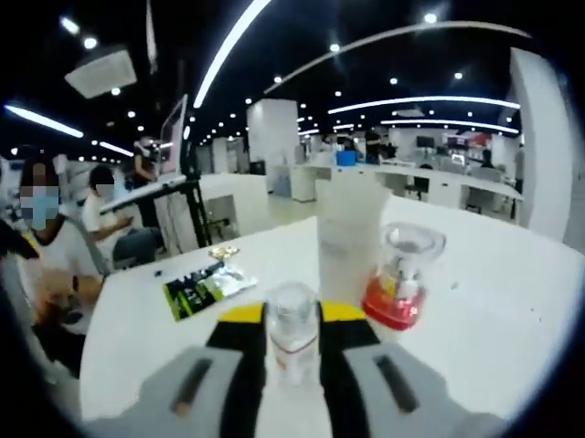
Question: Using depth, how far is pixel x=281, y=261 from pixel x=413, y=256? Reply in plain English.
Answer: As the crow flies, pixel x=281, y=261 to pixel x=413, y=256 is 32.3 cm.

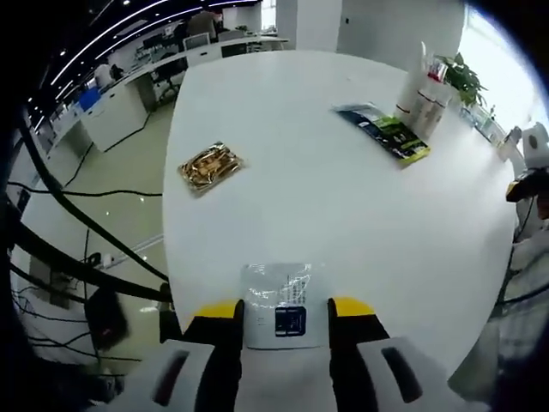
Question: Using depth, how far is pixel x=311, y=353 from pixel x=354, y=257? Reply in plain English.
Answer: As the crow flies, pixel x=311, y=353 to pixel x=354, y=257 is 8.2 cm.

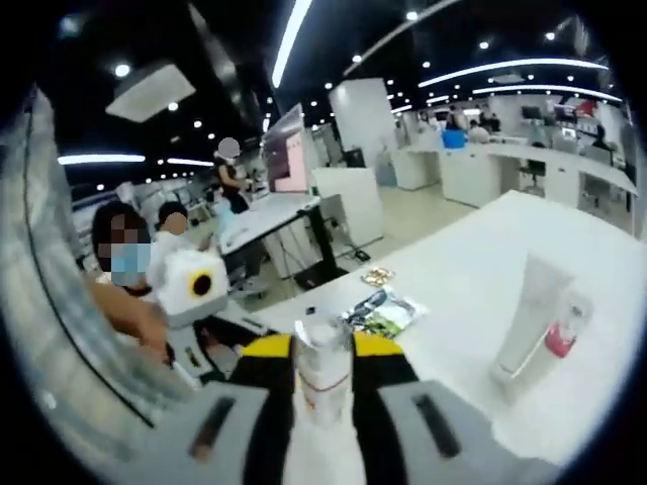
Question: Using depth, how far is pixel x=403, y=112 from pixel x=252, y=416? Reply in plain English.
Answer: As the crow flies, pixel x=403, y=112 to pixel x=252, y=416 is 594.8 cm.

